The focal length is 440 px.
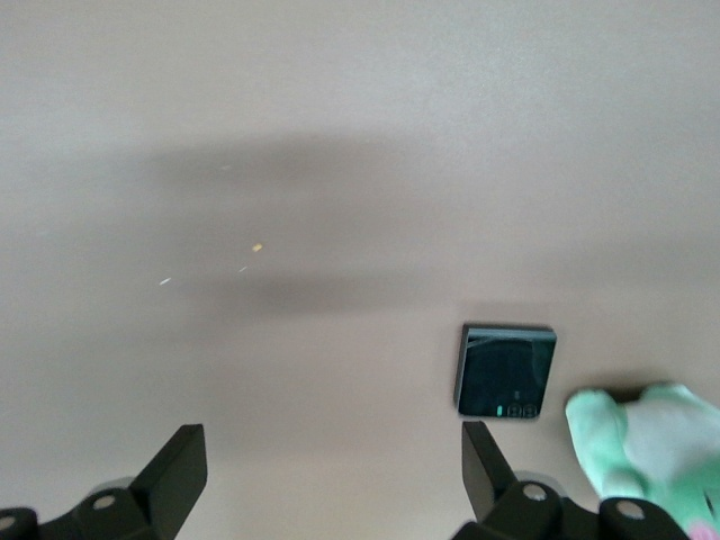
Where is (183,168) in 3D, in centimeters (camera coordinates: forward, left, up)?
(32.0, 13.2, 7.7)

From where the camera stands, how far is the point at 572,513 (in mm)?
102

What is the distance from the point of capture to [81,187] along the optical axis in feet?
1.069

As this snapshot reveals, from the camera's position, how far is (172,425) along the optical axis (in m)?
0.396

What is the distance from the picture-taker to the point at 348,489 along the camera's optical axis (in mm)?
416

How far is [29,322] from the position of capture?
0.364 meters

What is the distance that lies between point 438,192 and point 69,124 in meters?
0.272

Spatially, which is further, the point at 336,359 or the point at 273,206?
the point at 336,359

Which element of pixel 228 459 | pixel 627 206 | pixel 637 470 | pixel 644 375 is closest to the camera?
pixel 637 470

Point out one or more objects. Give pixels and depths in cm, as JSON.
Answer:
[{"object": "phone", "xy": [504, 372], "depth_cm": 36.3}]

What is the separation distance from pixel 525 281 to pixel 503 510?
0.889 feet

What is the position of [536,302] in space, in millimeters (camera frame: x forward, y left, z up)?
(352, -140, -25)

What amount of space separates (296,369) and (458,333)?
0.141 m

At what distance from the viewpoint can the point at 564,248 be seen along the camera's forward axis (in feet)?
1.104

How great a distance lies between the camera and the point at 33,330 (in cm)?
36.6

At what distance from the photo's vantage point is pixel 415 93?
301mm

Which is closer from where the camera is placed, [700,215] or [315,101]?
[315,101]

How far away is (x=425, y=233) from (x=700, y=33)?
22.2 centimetres
